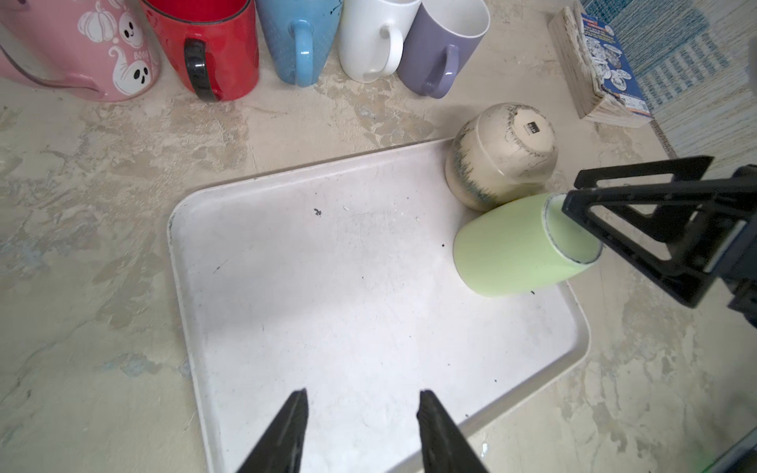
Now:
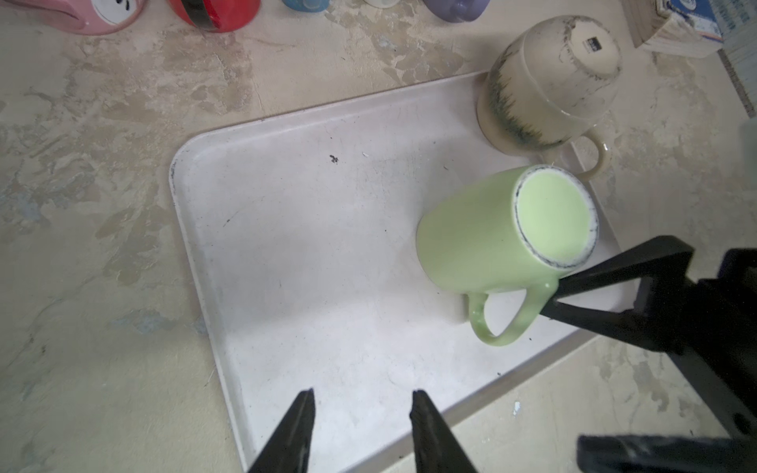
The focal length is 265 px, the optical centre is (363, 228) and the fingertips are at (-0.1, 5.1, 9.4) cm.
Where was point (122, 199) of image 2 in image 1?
[121, 247]
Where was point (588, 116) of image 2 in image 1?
[533, 183]
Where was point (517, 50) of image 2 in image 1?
[473, 127]
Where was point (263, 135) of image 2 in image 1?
[255, 190]
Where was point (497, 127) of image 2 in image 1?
[461, 188]
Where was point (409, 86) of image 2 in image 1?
[386, 150]
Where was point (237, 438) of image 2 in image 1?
out of view
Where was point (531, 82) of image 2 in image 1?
[484, 155]
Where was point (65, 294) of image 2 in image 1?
[57, 338]
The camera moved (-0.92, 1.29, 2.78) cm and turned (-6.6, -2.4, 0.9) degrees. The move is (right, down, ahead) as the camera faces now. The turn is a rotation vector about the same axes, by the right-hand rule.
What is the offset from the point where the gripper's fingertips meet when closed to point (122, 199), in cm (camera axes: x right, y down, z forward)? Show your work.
Match in image 1: (121, 247)
Lens distortion: small, but non-square pixels can throw off triangulation
Estimated depth ≈ 20.2 cm
Right of the camera ≈ -18.3 cm
Down from the camera ≈ -2.0 cm
From the fingertips = (right, down, depth) - fingertips = (-18.3, -2.0, 20.2) - (-0.1, 5.1, 9.4) = (-18.2, -7.1, 10.8) cm
Between the fingers? no
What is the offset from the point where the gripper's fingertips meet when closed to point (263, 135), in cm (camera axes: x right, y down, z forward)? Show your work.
Match in image 1: (255, 190)
Lens distortion: small, but non-square pixels can throw off triangulation
Estimated depth ≈ 23.0 cm
Right of the camera ≈ -8.6 cm
Down from the camera ≈ -7.6 cm
From the fingertips = (right, down, depth) - fingertips = (-8.6, -7.6, 23.0) - (-0.1, 5.1, 9.4) = (-8.5, -12.7, 13.6) cm
Between the fingers? no
